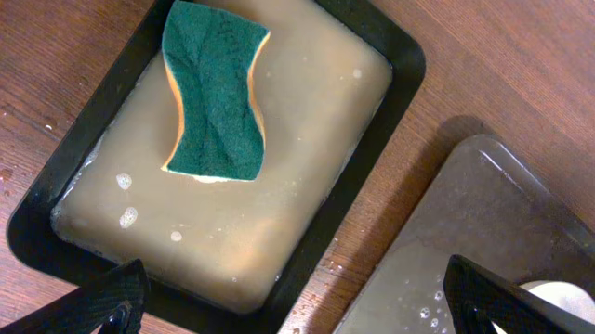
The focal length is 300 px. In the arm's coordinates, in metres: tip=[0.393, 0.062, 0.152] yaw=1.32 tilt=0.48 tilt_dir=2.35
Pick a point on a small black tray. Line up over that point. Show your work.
Small black tray: pixel (48, 254)
Going straight down, the gripper lands at: (246, 199)
Error right in the image ≈ -0.130 m
Error up in the image ≈ -0.029 m
Image right, in the arm's axes = (cos(yaw), sin(yaw)) = (cos(1.32), sin(1.32)) = (0.248, 0.969)
Image up, in the arm's axes = (-sin(yaw), cos(yaw)) = (-0.969, 0.248)
Move = error right · image right + error up · image up = -0.130 · (0.248, 0.969) + (-0.029) · (-0.969, 0.248) = (-0.004, -0.133) m
Target = tip + move = (0.393, 0.062) + (-0.004, -0.133) = (0.389, -0.071) m
Distance to move = √((-0.004)² + (-0.133)²) = 0.133 m
Lined up already (within 0.02 m)? 0.133 ≥ 0.02, so no
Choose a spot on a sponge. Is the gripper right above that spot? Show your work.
Sponge: pixel (214, 41)
Going straight down, the gripper lands at: (246, 199)
Error right in the image ≈ -0.026 m
Error up in the image ≈ 0.113 m
Image right, in the arm's axes = (cos(yaw), sin(yaw)) = (cos(1.32), sin(1.32)) = (0.248, 0.969)
Image up, in the arm's axes = (-sin(yaw), cos(yaw)) = (-0.969, 0.248)
Move = error right · image right + error up · image up = -0.026 · (0.248, 0.969) + 0.113 · (-0.969, 0.248) = (-0.116, 0.003) m
Target = tip + move = (0.393, 0.062) + (-0.116, 0.003) = (0.277, 0.065) m
Distance to move = √((-0.116)² + 0.003²) = 0.116 m
Lined up (within 0.02 m)? 0.116 ≥ 0.02, so no
